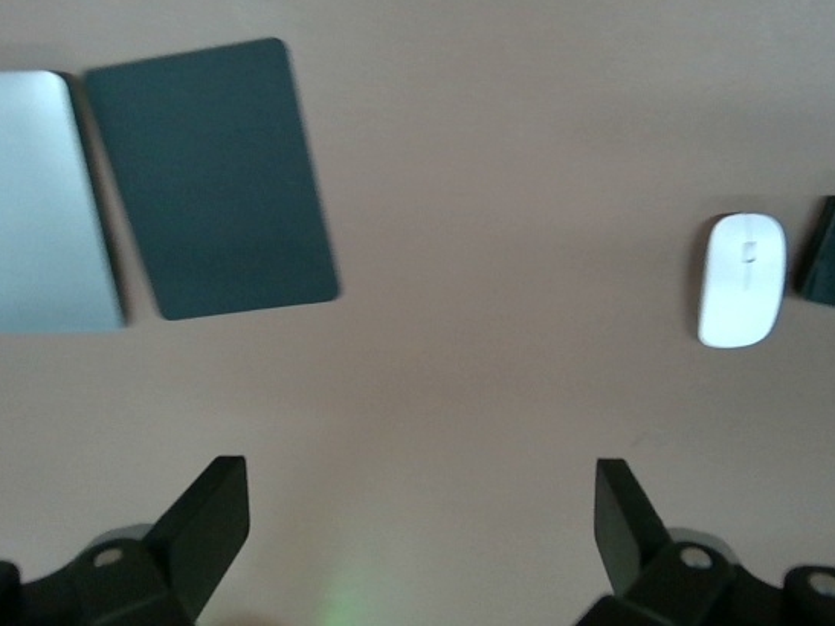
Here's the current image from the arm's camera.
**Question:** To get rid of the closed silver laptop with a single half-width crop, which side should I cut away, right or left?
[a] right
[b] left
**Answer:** [b]

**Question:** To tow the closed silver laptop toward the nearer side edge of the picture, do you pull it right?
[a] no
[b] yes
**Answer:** [a]

